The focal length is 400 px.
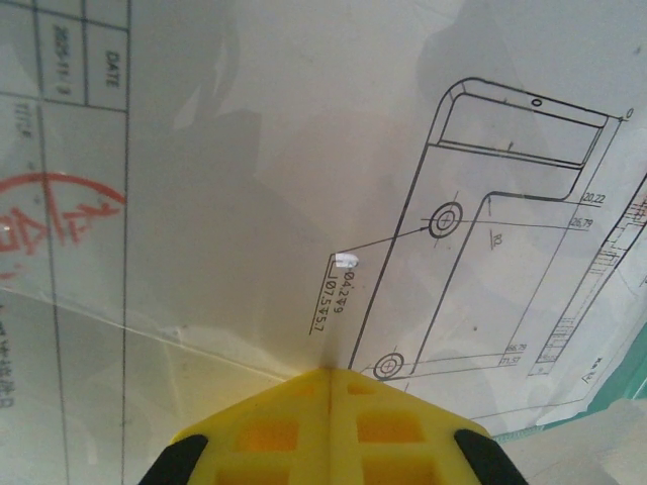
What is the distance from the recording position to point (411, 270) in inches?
3.77

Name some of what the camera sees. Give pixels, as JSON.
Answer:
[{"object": "white drawing sheet", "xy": [302, 182]}]

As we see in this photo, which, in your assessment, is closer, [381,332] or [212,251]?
[212,251]

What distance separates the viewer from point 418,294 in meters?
0.100

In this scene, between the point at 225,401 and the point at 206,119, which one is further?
the point at 225,401

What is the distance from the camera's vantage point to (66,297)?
7.5cm

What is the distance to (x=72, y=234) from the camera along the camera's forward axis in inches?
2.73

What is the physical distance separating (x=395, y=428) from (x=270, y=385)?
3.4cm

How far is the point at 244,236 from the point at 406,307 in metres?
0.048

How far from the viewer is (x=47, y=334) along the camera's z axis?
0.078 m

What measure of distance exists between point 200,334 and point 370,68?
0.063 metres

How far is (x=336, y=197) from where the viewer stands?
80 mm

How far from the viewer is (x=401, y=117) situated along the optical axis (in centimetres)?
8.1

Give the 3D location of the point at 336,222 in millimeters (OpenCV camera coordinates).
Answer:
(2, -4, 82)

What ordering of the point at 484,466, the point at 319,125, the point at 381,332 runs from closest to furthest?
1. the point at 484,466
2. the point at 319,125
3. the point at 381,332

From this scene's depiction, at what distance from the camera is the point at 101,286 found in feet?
0.247

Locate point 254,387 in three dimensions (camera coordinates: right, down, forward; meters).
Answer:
(-0.016, 0.034, 0.093)
